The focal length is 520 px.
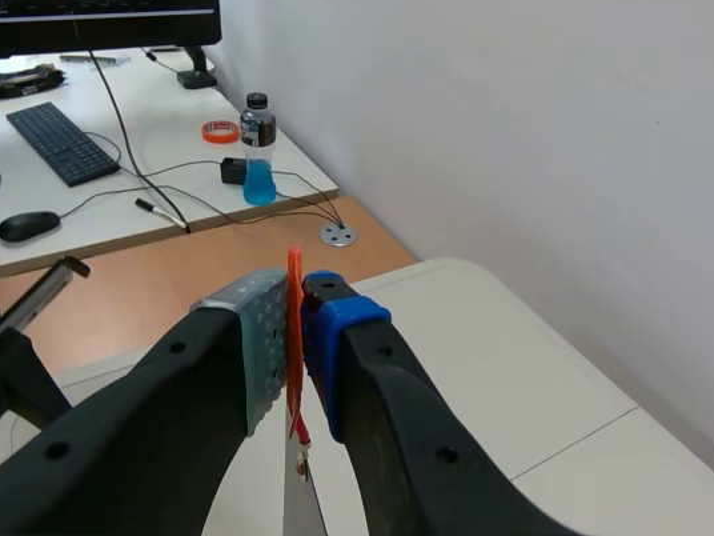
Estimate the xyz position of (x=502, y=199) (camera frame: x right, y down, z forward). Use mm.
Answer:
(214, -101, 772)

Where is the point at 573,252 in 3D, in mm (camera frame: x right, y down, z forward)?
(284, -20, 689)

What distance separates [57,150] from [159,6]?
410 mm

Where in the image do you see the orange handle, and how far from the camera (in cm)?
(293, 311), 12.4 cm

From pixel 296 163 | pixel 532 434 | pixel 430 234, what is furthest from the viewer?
pixel 296 163

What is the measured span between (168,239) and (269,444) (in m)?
0.64

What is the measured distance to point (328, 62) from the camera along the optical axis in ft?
3.56

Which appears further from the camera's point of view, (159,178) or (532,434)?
(159,178)

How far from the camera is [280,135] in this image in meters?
1.32

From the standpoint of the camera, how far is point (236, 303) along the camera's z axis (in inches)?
4.07

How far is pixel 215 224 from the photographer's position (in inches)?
40.65

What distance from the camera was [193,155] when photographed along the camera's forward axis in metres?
1.21

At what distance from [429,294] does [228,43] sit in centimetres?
125.4

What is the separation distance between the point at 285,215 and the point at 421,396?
1.01m

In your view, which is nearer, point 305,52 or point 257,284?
point 257,284

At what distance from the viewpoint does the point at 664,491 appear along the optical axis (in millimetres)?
436

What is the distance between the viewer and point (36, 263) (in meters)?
0.89

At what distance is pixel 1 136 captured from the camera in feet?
3.94
